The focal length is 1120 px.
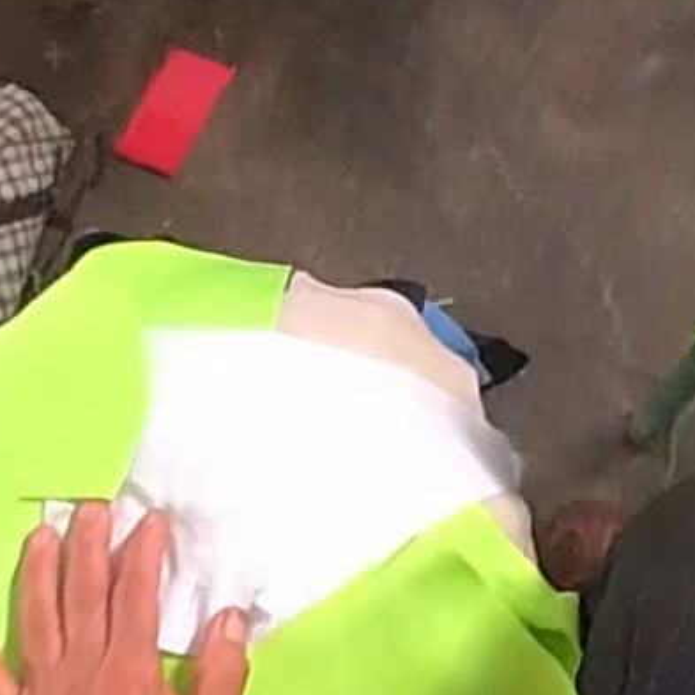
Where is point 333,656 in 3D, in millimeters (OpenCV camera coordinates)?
(-5, 136, 513)

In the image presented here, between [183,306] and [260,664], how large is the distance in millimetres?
179

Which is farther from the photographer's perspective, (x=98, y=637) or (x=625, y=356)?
(x=625, y=356)

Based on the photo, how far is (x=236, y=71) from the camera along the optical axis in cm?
105.1

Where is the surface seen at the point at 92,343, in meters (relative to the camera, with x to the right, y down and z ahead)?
(-0.125, -0.003, 0.571)

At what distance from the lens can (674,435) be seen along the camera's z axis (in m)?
0.88

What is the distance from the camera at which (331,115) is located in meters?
1.04

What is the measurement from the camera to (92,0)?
1.10 metres

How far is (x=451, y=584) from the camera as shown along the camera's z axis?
516mm

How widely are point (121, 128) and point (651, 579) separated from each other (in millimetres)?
725

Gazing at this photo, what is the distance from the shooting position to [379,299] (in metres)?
0.64

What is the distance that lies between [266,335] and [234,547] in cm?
11.0

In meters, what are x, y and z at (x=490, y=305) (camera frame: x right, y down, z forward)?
(0.126, -0.037, 0.980)

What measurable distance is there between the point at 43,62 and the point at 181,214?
25.5cm

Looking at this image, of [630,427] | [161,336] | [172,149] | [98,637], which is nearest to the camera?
[98,637]

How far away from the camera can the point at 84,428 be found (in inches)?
22.01

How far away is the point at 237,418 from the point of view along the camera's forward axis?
1.853 feet

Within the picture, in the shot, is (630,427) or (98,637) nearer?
(98,637)

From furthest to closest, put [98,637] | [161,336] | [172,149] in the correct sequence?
[172,149], [161,336], [98,637]

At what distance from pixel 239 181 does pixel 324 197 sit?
0.256 feet

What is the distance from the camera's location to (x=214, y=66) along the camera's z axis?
1051 millimetres

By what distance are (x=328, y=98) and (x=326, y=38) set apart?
0.07 m

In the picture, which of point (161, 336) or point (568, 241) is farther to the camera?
point (568, 241)
